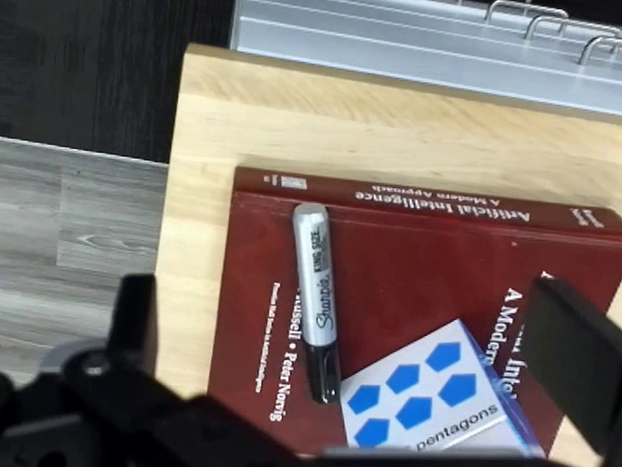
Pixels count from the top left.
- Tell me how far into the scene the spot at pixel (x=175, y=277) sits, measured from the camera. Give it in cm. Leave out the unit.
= 46.4
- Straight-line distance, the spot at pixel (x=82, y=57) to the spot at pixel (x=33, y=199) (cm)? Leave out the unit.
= 31.7
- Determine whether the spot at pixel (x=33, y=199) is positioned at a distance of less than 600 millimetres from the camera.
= No
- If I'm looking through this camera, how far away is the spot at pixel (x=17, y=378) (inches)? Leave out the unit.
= 60.1
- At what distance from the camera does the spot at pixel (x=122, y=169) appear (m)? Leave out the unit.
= 1.313
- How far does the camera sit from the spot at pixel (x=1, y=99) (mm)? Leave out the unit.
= 1229
